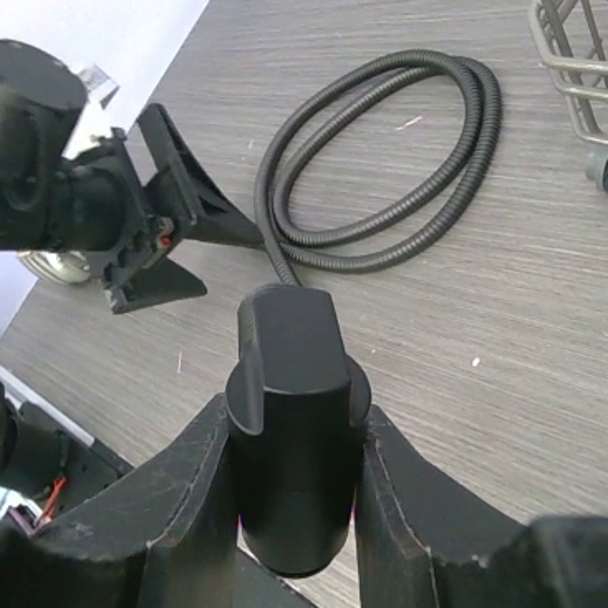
### Tell me: the small black T-shaped fitting or the black flexible hose at pixel 290,244, which is nearer the camera?
small black T-shaped fitting

### I'm wondering whether the small black T-shaped fitting is less wide than 0.0092 m. Return a boolean.
False

### Distance from the black flexible hose at pixel 290,244 to the small black T-shaped fitting at pixel 297,393, in metres? Digits only.
0.477

